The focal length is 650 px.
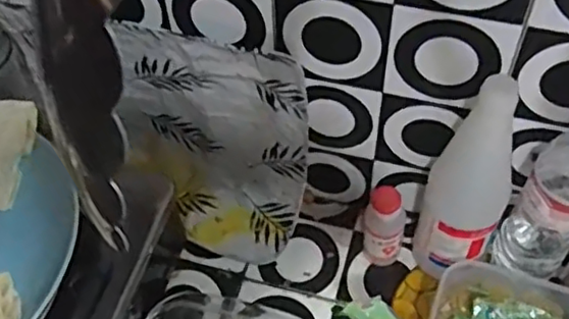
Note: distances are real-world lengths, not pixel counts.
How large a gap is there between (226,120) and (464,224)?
0.872 ft

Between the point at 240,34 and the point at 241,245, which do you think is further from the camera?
the point at 241,245

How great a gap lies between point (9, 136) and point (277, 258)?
296 millimetres

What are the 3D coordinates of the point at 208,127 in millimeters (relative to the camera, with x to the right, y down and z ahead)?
(-83, -34, 709)

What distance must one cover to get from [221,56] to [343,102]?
4.87 inches

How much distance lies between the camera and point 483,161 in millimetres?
547

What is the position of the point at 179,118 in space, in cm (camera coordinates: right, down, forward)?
(-11.4, -4.4, 71.1)

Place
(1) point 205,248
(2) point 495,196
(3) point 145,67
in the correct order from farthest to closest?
(1) point 205,248, (3) point 145,67, (2) point 495,196

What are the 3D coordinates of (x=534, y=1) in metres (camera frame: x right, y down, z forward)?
(0.182, -0.115, 0.468)

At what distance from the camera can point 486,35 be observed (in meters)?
0.506

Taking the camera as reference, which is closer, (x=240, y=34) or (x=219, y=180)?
(x=240, y=34)

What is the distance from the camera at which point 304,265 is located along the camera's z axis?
697 millimetres

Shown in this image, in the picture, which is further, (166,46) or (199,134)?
(199,134)

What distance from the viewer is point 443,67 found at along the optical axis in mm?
548

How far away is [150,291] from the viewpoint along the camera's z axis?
683 mm

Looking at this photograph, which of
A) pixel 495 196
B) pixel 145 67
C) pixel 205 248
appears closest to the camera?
pixel 495 196

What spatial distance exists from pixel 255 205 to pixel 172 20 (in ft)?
0.790

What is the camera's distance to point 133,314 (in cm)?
62.5

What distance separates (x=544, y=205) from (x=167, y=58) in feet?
1.201

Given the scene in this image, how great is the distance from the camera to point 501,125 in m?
0.517

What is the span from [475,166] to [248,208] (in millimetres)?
277

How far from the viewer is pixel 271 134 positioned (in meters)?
0.679

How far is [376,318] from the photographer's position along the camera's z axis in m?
0.518
